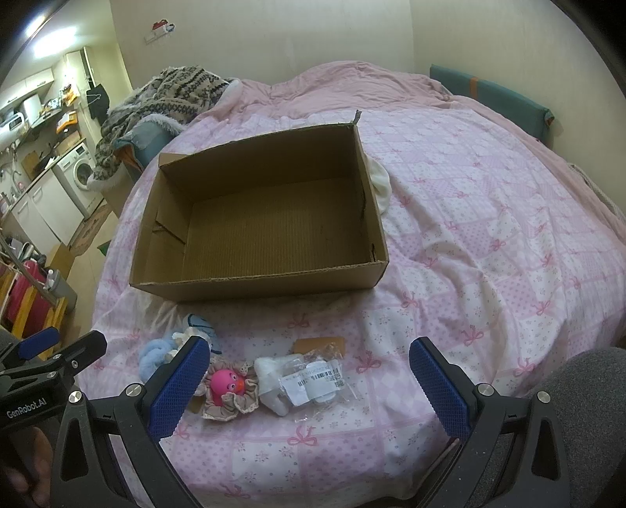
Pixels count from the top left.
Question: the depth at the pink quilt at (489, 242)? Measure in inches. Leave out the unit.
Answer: 11.3

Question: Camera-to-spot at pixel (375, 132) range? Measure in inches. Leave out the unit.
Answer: 22.5

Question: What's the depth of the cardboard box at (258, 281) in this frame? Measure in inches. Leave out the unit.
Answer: 8.6

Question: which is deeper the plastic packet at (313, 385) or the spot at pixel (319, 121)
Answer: spot at pixel (319, 121)

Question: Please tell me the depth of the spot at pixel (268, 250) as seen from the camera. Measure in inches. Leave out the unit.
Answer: 12.5

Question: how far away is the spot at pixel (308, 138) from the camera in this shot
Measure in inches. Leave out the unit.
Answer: 10.5

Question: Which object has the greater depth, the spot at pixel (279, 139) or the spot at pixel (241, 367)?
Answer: spot at pixel (279, 139)

